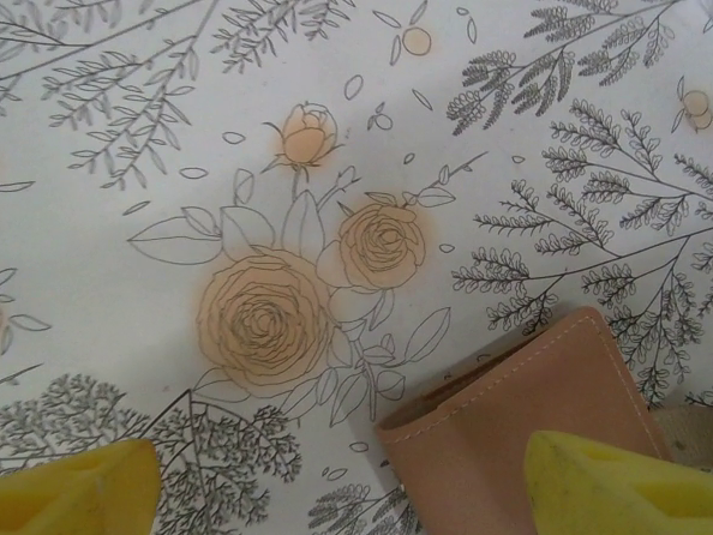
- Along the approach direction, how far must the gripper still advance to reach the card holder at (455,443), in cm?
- Estimated 2.4 centimetres.
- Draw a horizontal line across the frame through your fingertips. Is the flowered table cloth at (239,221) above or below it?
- The flowered table cloth at (239,221) appears above the fingertips in the frame.
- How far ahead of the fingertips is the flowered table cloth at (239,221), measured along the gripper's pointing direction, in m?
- Looks like 0.062 metres.
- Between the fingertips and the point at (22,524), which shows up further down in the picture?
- In the picture, the point at (22,524) appears further down.
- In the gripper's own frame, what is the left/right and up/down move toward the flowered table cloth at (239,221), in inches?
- In gripper coordinates, pointing the fingers straight at the flowered table cloth at (239,221) calls for a shift of 1.2 inches to the left and 1.2 inches up.
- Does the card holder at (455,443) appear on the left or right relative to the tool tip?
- I'd say right.
